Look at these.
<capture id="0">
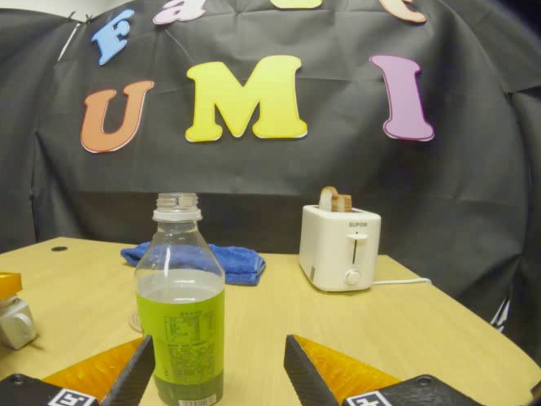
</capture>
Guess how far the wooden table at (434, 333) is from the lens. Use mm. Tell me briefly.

I'd estimate 281 mm.

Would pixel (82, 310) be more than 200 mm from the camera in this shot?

Yep

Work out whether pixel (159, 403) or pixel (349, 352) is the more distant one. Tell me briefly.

The more distant is pixel (349, 352).

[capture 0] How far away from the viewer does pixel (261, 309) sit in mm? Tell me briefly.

Depth: 379 mm.

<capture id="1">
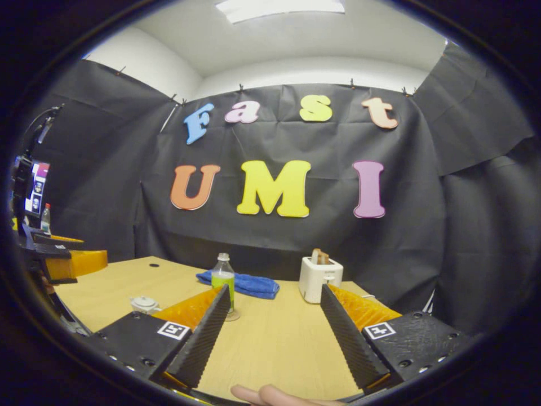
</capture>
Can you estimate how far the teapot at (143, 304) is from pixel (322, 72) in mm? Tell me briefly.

About 2422 mm apart.

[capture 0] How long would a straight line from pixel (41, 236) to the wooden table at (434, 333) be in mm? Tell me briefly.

It's about 1440 mm.

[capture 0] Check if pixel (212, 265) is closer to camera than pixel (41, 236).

Yep

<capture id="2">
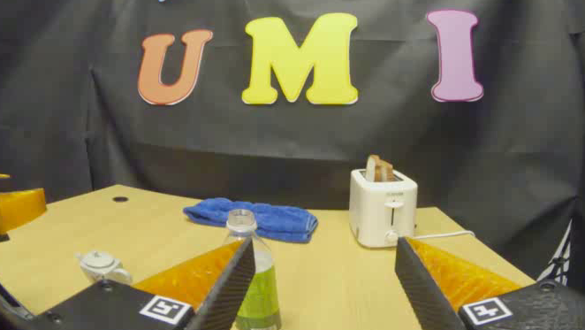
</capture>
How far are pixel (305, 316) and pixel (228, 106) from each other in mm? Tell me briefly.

Estimated: 722 mm.

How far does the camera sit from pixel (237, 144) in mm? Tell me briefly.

I'd say 874 mm.

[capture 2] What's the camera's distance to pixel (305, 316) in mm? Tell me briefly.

I'd estimate 362 mm.

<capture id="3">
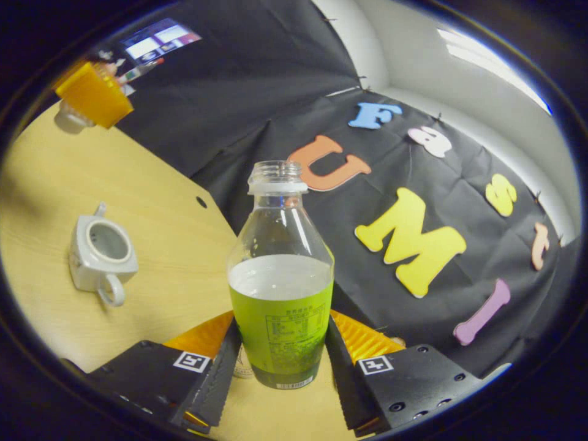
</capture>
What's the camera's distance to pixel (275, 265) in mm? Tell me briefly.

Depth: 89 mm.

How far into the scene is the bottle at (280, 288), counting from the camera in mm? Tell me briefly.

That's 86 mm.

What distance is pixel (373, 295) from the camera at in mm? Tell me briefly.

About 533 mm.

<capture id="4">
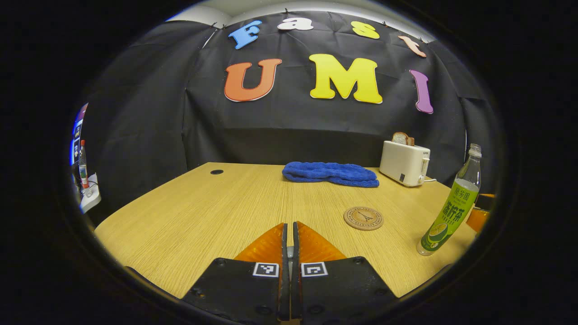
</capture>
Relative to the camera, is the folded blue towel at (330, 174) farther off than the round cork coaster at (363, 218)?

Yep

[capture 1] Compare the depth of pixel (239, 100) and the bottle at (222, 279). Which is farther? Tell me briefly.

Pixel (239, 100) lies farther out.

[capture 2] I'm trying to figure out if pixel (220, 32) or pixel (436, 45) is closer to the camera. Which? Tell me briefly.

That would be pixel (436, 45).

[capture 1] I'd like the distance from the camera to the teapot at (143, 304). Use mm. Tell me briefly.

Its depth is about 271 mm.

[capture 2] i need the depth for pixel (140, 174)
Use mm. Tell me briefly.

Looks like 1039 mm.

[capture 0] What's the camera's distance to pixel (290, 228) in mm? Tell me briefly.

About 691 mm from the camera.

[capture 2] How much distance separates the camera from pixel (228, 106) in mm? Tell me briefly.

About 877 mm from the camera.

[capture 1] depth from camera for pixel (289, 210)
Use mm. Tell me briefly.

840 mm, roughly.

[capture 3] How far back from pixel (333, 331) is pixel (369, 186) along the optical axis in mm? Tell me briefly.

Estimated 641 mm.

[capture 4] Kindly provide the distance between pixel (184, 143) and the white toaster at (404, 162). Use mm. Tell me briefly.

Roughly 1037 mm in a straight line.

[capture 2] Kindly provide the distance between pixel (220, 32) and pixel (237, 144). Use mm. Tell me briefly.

Around 457 mm.

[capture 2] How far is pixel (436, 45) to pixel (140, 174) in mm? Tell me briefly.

1168 mm

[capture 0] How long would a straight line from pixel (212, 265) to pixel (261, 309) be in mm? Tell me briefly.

My estimate is 264 mm.

